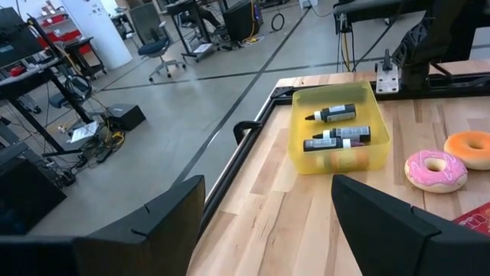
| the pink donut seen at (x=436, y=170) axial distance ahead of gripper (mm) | 277 |
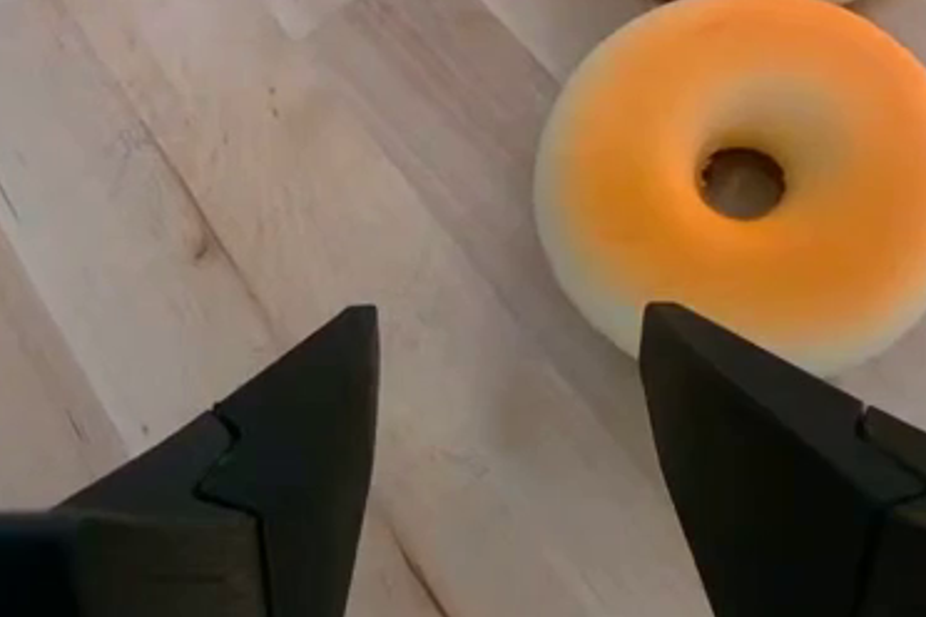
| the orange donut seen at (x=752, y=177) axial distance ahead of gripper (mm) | 70 |
